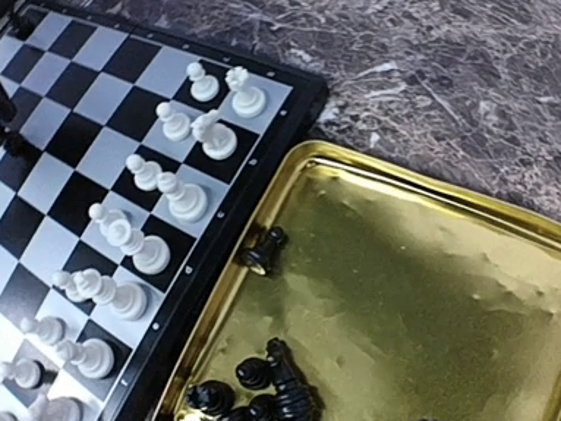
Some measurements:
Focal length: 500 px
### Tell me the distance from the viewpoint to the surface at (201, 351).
From where the picture was taken, the surface at (201, 351) is about 23.6 cm away.

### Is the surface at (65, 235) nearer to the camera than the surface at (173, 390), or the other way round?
In the depth comparison of the surface at (173, 390) and the surface at (65, 235), the closer one is the surface at (173, 390).

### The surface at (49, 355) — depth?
From the viewpoint of this photo, the surface at (49, 355) is 23.9 cm away.

